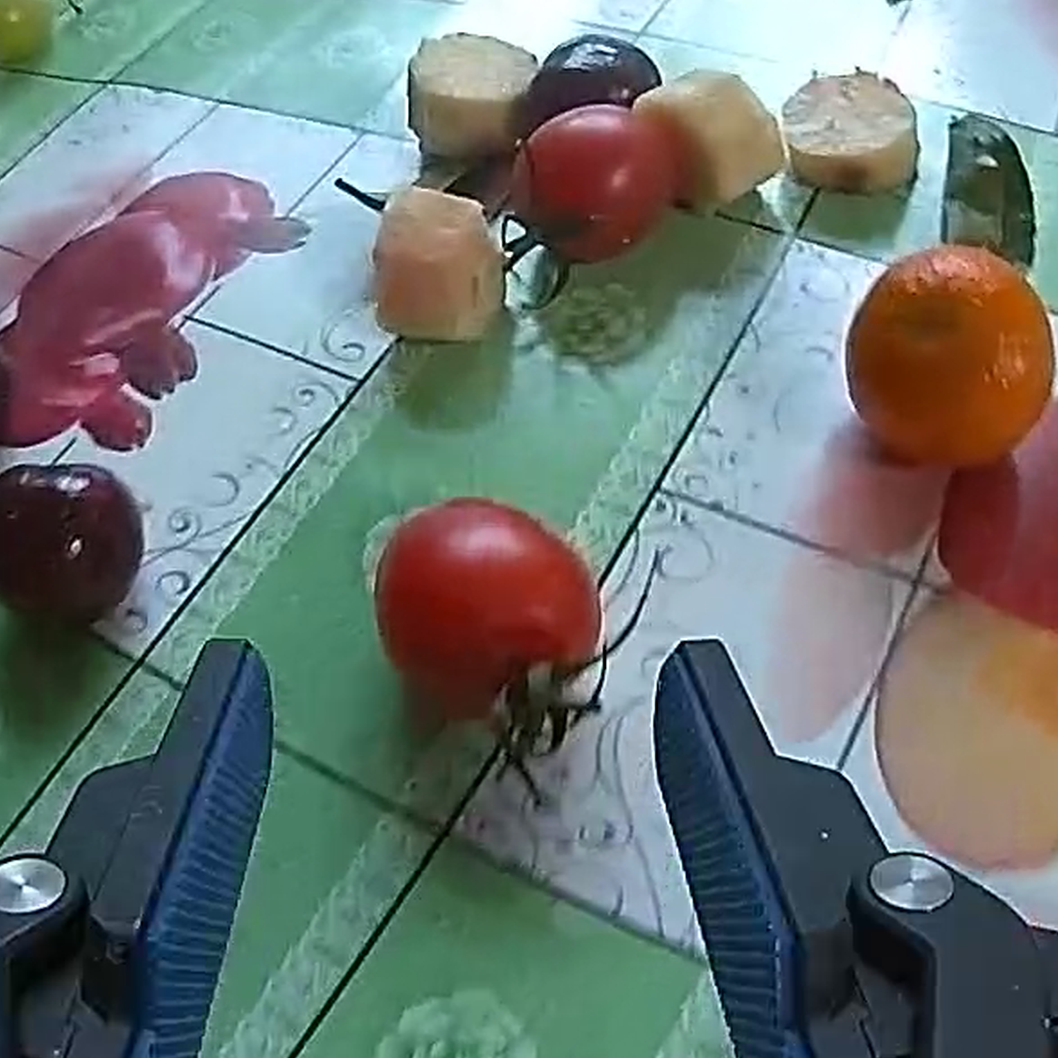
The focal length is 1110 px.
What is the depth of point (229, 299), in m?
0.236
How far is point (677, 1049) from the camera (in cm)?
12.5
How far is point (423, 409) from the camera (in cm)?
20.6
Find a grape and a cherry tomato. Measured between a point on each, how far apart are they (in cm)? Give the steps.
Grape: pixel (60, 531), depth ≈ 17.5 cm
Cherry tomato: pixel (481, 589), depth ≈ 14.8 cm
Gap across the image ≈ 6.9 cm
Depth gap = 17.5 - 14.8 = 2.7 cm
Total distance = √(gap across the image² + depth gap²) = √(6.9² + 2.7²) = 7.4 cm
